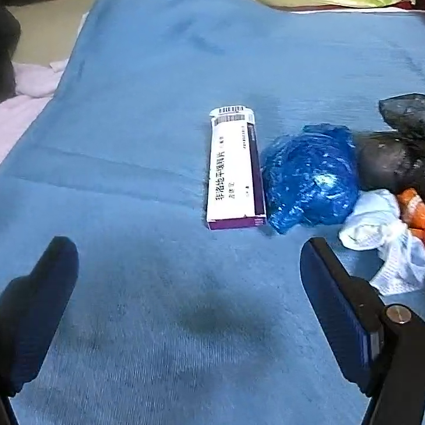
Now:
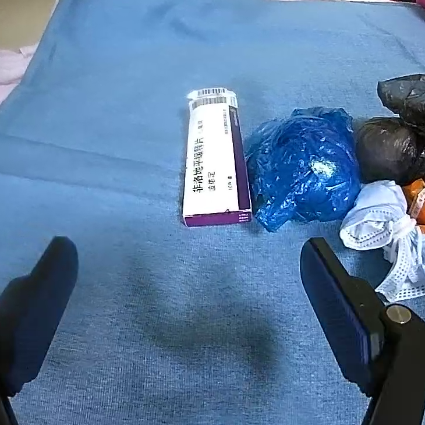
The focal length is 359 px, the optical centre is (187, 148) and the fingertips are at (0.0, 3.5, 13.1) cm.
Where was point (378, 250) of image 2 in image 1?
[373, 250]
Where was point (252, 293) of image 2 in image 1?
[264, 285]
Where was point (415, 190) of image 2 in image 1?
[407, 198]
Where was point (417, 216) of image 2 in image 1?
[408, 220]
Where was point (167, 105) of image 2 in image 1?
[189, 119]
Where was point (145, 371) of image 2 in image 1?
[174, 350]
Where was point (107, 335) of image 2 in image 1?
[141, 320]
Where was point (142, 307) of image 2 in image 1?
[170, 296]
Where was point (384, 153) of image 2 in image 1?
[381, 165]
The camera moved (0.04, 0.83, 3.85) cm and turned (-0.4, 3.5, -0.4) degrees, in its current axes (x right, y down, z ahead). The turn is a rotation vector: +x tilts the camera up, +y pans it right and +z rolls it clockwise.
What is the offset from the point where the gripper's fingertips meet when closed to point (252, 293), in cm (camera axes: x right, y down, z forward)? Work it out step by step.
In image 1: (264, 285)
Lens distortion: too large to triangulate
Depth by eye ~ 19.3 cm
Right of the camera ~ 3.8 cm
Down from the camera ~ 8.3 cm
From the fingertips = (right, down, depth) - fingertips = (3.8, 8.3, 19.3) - (0.0, 3.5, 13.1) = (3.8, 4.8, 6.2) cm
Between the fingers? no
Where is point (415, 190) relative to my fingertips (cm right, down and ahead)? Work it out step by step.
In image 1: (407, 198)
Lens distortion: large, but it mostly cancels out here
Without the rotation = (407, 198) rotated by (0.4, -3.5, 0.4) degrees = (377, 195)
Parallax in x = 377 - 415 = -38 px
Pixels from centre = 377 - 187 = 190 px
Depth = (focal length * move right - pixels from centre * move ahead) / parallax = (359 * 0.04 - 190 * 3.85) / (-38) = (14.36 - 731.5) / (-38) = -717.14 / (-38) = 18.9 cm
Right of the camera ~ 14.2 cm
Down from the camera ~ 2.6 cm
From the fingertips = (right, down, depth) - fingertips = (14.2, 2.6, 18.9) - (0.0, 3.5, 13.1) = (14.2, -0.9, 5.8) cm
Between the fingers? no
